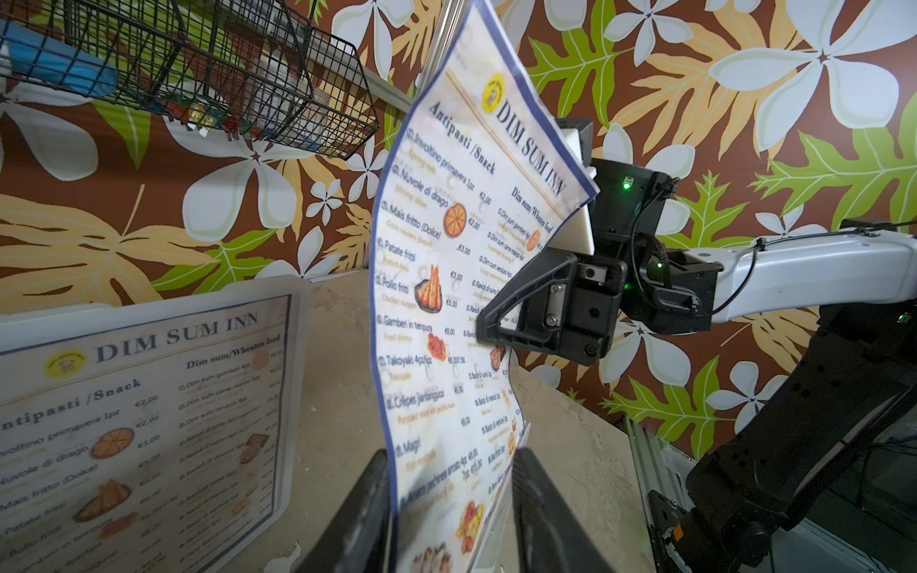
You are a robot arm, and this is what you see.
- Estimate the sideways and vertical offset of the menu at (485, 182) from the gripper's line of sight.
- To point right at the menu at (485, 182), I need to shift 0.012 m to the right and 0.062 m up.
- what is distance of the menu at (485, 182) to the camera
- Along the camera's viewing axis, the menu at (485, 182) is 0.138 m out.
